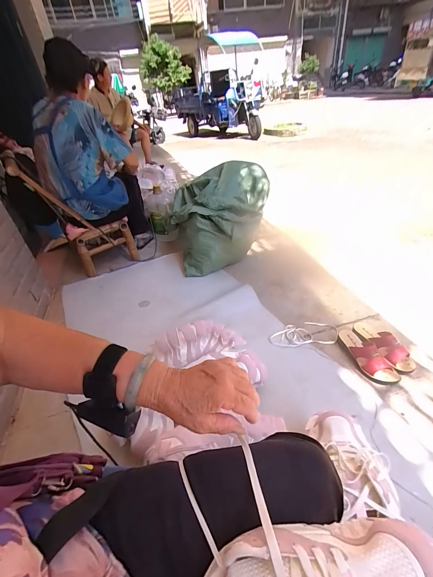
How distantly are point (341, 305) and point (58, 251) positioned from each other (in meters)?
1.58

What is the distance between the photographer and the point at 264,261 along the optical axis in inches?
56.16

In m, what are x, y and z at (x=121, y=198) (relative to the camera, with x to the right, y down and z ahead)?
(-0.453, -0.427, 1.288)

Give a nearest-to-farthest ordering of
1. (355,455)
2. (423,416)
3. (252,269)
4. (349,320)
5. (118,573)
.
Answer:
(118,573) → (355,455) → (423,416) → (349,320) → (252,269)

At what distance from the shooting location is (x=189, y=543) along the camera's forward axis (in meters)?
0.28

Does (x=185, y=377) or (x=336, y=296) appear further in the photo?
(x=336, y=296)

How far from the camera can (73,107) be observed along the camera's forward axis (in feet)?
3.48

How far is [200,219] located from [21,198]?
836 millimetres

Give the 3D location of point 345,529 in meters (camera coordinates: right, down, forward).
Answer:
(0.129, 0.242, 0.272)

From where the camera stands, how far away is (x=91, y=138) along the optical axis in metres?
1.15

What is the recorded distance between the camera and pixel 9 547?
17.1 centimetres

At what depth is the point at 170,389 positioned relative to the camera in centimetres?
29.3

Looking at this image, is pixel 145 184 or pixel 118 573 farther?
pixel 145 184

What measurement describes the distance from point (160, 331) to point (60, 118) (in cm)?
97.0

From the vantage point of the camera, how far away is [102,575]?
0.23m

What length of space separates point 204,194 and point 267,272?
20.51 inches

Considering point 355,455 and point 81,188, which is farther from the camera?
point 81,188

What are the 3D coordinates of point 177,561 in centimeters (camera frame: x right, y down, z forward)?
(-3.8, 26.8, 26.6)

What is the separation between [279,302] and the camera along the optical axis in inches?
46.91

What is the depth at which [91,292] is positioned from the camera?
132.7 centimetres

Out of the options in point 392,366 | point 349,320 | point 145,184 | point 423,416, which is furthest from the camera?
point 145,184

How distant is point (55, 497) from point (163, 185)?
176.2 centimetres

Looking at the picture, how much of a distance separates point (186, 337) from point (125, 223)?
0.83 metres
